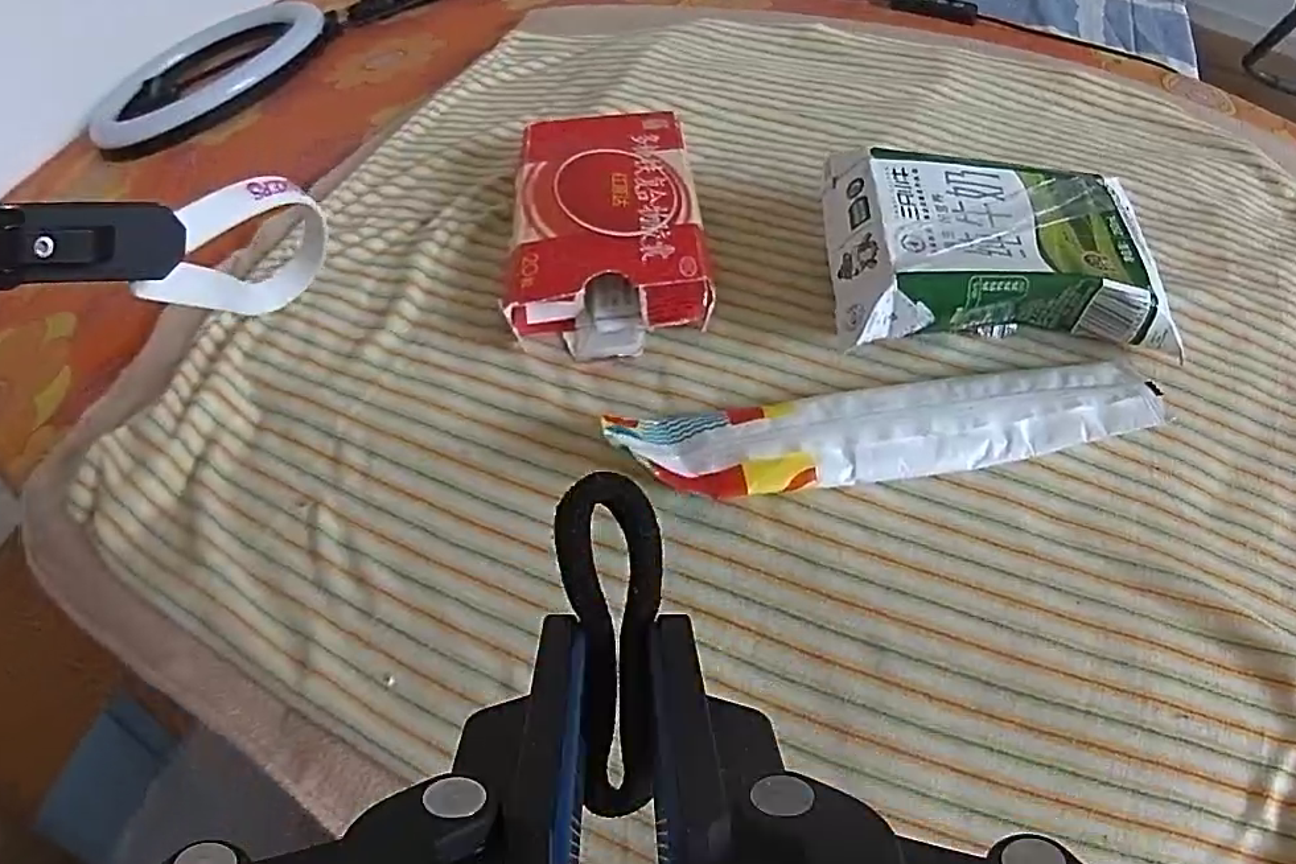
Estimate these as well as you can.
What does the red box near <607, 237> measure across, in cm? Approximately 7.9 cm
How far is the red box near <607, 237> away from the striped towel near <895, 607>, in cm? Approximately 18.2 cm
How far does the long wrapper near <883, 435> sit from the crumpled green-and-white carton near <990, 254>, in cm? Approximately 8.1 cm
